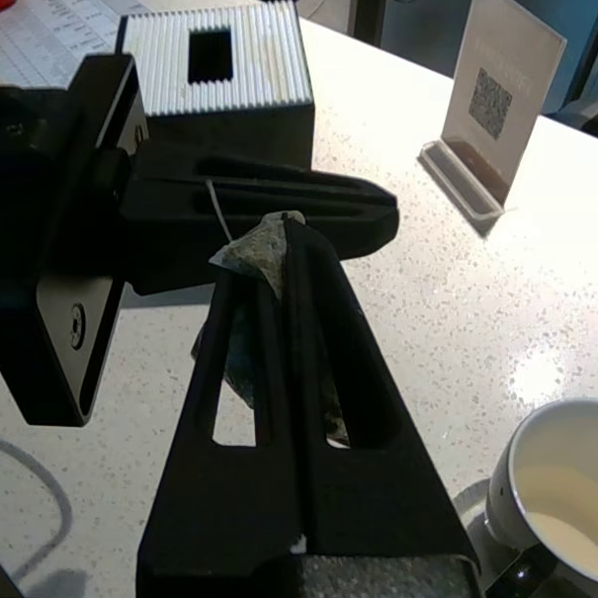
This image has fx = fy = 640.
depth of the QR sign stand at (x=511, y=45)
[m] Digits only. 0.467
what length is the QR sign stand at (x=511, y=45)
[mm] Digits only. 166
